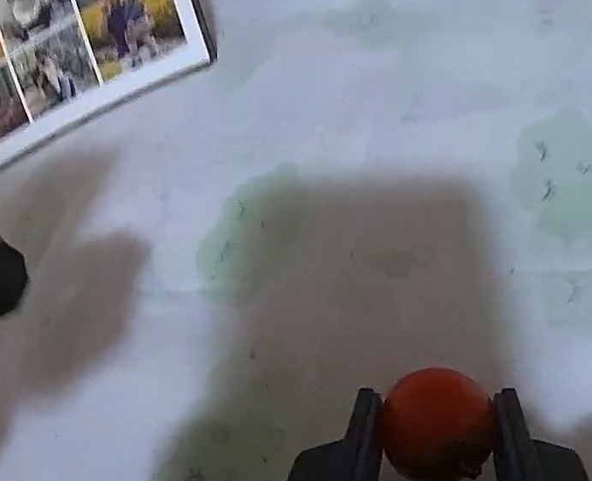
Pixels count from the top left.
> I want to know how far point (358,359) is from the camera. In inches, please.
Point (358,359) sits about 5.9 in away.
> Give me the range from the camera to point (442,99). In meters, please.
Somewhere near 0.226 m.
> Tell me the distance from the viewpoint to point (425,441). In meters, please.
0.102 m, roughly.
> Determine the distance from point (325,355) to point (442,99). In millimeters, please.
Estimated: 134 mm.
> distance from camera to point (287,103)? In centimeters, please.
About 26.6 cm from the camera.
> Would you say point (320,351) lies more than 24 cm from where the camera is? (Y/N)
N.
